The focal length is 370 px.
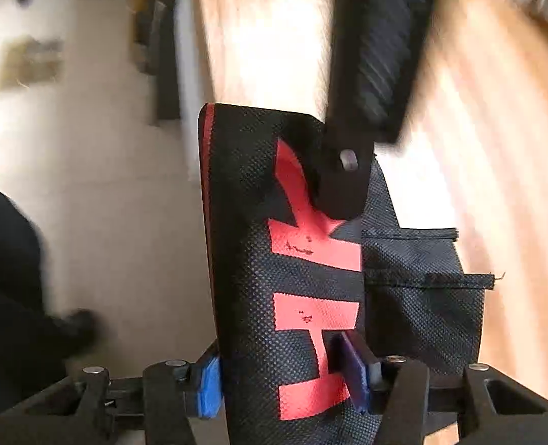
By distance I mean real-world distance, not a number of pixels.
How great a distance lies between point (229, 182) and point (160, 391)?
76 millimetres

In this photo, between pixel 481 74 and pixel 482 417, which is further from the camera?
pixel 481 74

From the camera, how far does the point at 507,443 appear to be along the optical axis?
4.9 centimetres

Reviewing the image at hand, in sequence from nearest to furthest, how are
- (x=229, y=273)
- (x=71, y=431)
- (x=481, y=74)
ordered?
(x=71, y=431), (x=229, y=273), (x=481, y=74)

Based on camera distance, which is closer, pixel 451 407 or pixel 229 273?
pixel 451 407

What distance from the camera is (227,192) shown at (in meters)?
0.132

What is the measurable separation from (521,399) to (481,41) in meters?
0.327

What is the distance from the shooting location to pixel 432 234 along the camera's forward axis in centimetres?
18.9

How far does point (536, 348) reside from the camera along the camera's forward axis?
190 mm

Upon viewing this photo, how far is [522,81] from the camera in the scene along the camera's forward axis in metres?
0.285

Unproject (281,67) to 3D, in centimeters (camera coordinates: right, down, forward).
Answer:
(0.4, -8.6, 20.0)

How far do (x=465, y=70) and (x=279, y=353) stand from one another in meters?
0.258

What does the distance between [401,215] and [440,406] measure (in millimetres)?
121

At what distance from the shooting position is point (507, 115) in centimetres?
25.3

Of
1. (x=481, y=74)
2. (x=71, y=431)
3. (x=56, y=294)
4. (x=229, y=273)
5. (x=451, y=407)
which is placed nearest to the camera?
(x=71, y=431)

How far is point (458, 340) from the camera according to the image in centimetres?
17.4

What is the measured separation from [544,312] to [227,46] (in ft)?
0.845

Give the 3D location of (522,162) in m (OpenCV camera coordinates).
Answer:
(0.185, -0.049, 0.240)

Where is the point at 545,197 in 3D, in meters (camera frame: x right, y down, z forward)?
(0.207, -0.024, 0.237)

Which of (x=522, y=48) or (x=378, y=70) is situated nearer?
(x=378, y=70)

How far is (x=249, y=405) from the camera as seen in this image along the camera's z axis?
0.115 metres

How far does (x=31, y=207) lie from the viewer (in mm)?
800

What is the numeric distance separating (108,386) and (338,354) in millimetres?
83
